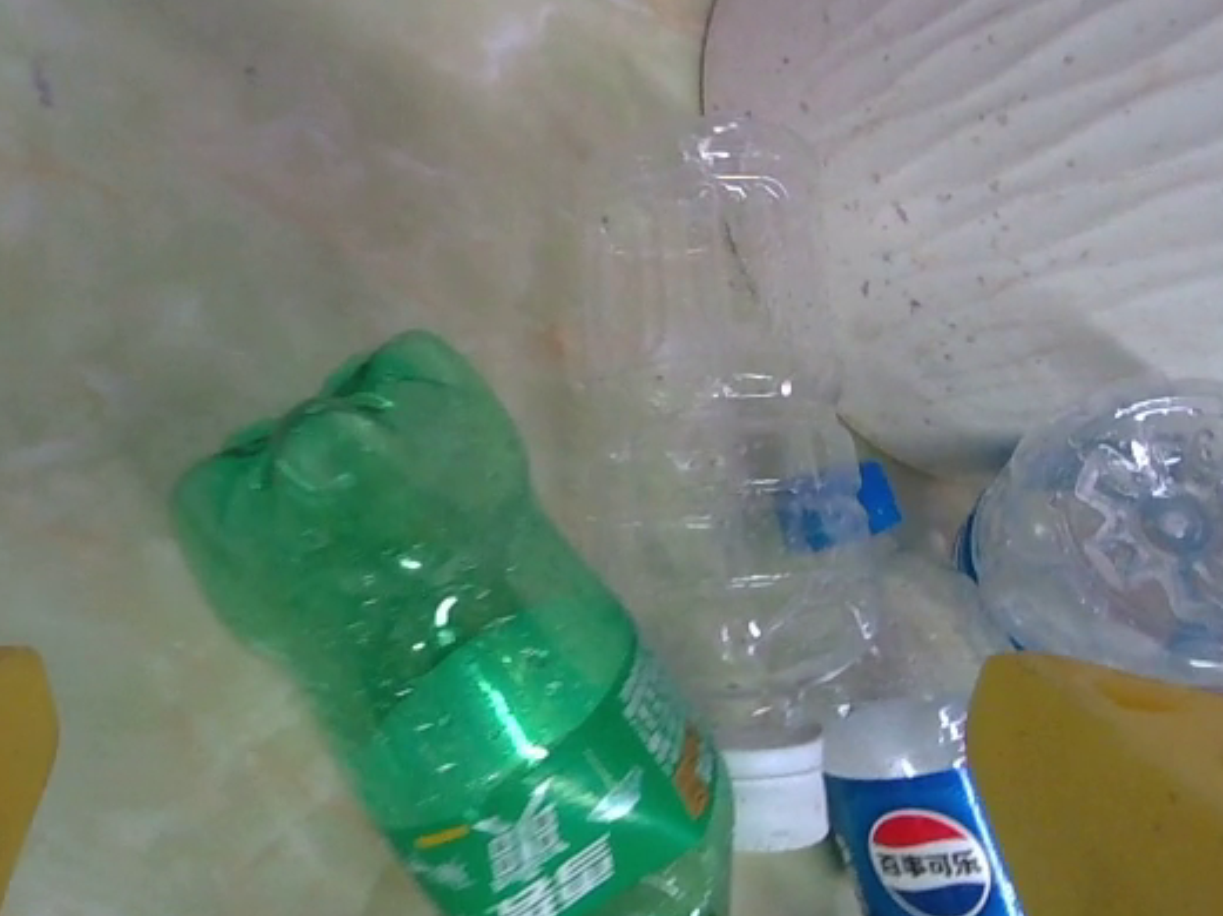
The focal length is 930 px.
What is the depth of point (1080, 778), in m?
0.074
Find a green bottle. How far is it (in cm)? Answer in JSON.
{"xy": [369, 536], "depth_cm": 14.6}
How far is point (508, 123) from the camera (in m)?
0.252
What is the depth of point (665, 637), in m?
0.198
